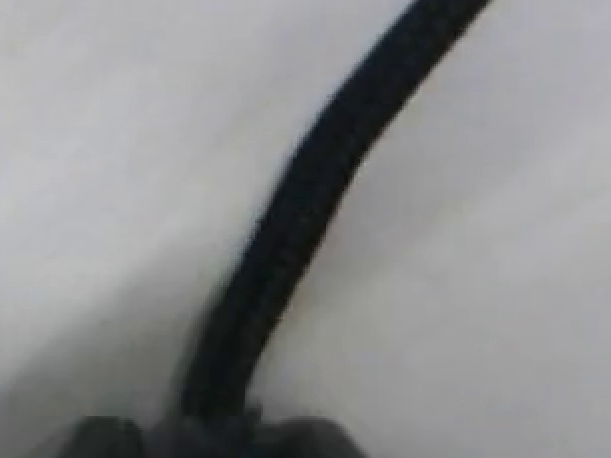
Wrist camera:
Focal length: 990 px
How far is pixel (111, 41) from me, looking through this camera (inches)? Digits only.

4.9

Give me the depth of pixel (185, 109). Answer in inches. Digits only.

4.9

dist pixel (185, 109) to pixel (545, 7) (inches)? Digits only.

1.8

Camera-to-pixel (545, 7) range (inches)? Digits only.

4.9

